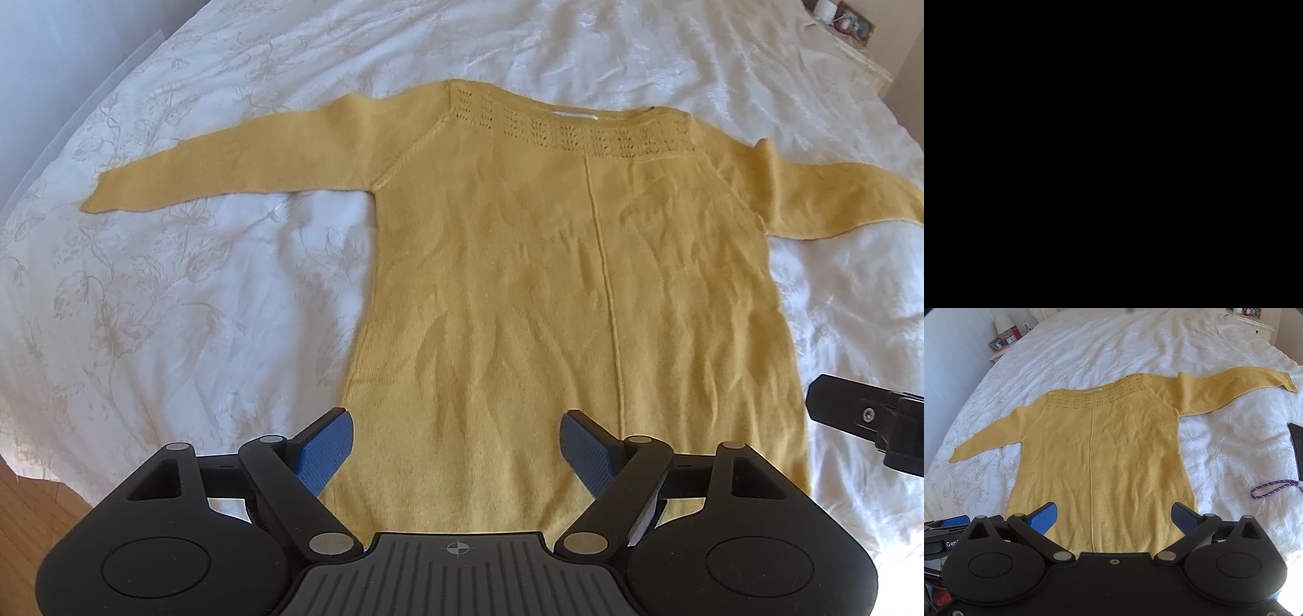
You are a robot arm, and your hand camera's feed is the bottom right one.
Query: What is the distance between the camera and the surface at column 1149, row 542? Answer in a sentence.
Result: In camera coordinates, the surface at column 1149, row 542 has a depth of 27.8 cm.
Query: What is the distance between the camera and the surface at column 1175, row 396? Answer in a sentence.
Result: In camera coordinates, the surface at column 1175, row 396 has a depth of 41.1 cm.
Query: What is the distance between the camera and the surface at column 1037, row 399? Answer in a sentence.
Result: In camera coordinates, the surface at column 1037, row 399 has a depth of 51.7 cm.
Query: What is the distance between the camera and the surface at column 1233, row 338? Answer in a sentence.
Result: In camera coordinates, the surface at column 1233, row 338 has a depth of 51.4 cm.
Query: What is the distance between the camera and the surface at column 1170, row 500? Answer in a sentence.
Result: In camera coordinates, the surface at column 1170, row 500 has a depth of 29.8 cm.
